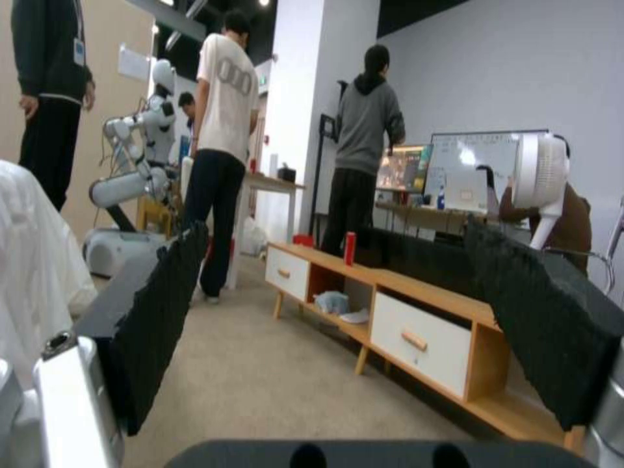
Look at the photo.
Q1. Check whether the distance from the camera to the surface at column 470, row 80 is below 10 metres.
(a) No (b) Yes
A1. (b) Yes

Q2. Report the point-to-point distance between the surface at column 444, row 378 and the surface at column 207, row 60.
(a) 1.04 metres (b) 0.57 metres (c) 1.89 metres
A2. (c) 1.89 metres

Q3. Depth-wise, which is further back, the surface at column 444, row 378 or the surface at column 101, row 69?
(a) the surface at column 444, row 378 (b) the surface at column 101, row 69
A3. (b) the surface at column 101, row 69

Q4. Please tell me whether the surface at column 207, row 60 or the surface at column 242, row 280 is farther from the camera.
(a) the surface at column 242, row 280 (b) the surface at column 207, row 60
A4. (a) the surface at column 242, row 280

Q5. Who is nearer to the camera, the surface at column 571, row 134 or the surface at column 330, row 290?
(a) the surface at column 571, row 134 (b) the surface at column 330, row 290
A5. (b) the surface at column 330, row 290

